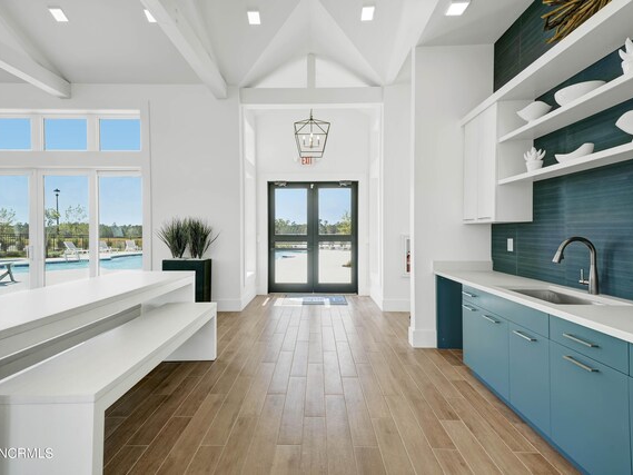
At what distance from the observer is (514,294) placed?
2455mm

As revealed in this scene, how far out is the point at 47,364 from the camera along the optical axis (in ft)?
6.15

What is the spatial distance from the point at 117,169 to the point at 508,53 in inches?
214

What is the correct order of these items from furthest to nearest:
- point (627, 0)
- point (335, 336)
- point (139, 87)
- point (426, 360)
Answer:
point (139, 87) → point (335, 336) → point (426, 360) → point (627, 0)

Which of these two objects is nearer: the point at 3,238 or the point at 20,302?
the point at 20,302

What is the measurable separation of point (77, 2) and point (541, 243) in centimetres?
581

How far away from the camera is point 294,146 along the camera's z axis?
714cm

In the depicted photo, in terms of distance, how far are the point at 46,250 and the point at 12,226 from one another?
0.62 m

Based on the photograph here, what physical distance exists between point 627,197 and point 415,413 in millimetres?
1861

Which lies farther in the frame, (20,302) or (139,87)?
(139,87)

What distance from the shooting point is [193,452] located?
6.61 ft

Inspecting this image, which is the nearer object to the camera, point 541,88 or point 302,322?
point 541,88

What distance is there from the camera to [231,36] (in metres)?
4.84

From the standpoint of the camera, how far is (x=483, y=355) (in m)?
2.91

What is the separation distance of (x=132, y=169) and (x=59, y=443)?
5.01 m

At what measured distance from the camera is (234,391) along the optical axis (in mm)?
2810

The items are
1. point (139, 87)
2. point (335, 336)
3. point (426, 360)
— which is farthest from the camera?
point (139, 87)

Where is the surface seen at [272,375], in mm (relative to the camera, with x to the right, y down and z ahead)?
(-380, 1171, 3128)

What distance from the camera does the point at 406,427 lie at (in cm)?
230

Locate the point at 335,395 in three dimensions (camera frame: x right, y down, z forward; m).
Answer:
(0.14, 1.18, 2.75)

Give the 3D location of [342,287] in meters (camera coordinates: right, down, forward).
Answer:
(0.50, 0.99, 7.30)

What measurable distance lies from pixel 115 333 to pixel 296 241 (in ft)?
16.2

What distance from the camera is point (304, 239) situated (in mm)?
7313
